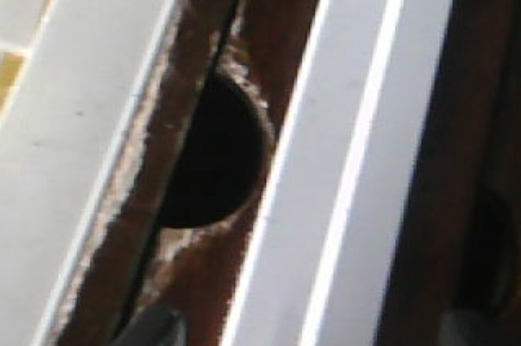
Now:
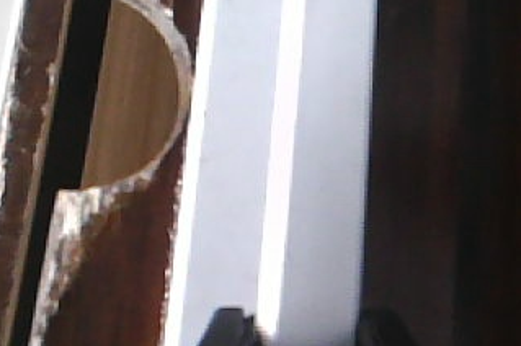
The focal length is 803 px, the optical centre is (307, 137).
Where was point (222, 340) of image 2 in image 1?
on the gripper
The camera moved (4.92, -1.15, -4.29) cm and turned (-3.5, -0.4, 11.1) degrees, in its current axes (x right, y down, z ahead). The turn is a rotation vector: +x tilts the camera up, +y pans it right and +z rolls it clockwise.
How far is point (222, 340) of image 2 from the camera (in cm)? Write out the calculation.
Same point in image 1: it moves with the camera, so can't triangulate
Estimated depth ≈ 9.9 cm
